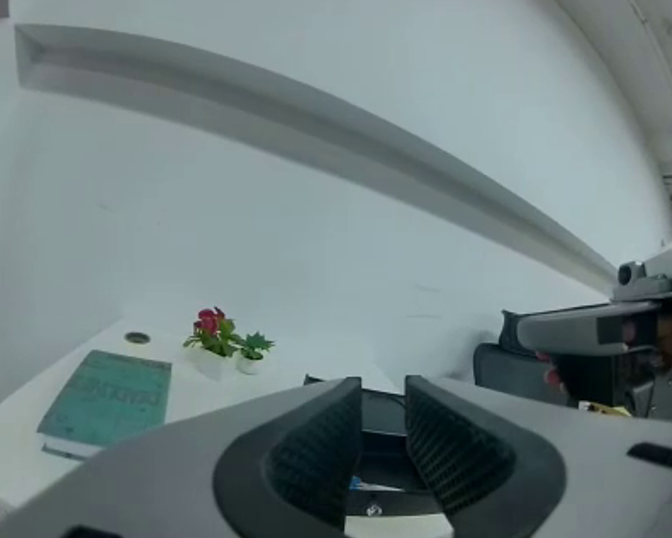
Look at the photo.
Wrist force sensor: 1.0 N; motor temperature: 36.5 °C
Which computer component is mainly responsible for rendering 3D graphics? The GPU
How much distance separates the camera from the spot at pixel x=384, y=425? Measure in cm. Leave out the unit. 40.5
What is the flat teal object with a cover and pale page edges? A book
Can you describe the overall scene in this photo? A gripper with dark, textured fingers reaches over a white desk against a white wall with a long recessed ledge. A teal book and two little plants in white pots sit on the desk. More equipment, including another gripper-like device, is visible on the right.
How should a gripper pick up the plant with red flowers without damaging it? Gently, by its pot
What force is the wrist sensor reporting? 1.0 N
